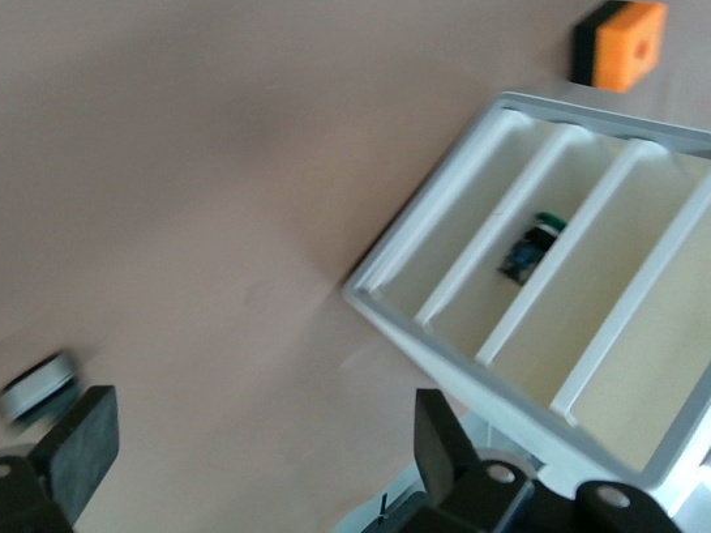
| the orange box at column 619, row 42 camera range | 0.565 m |
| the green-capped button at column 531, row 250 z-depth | 0.527 m |
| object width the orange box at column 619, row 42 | 0.111 m |
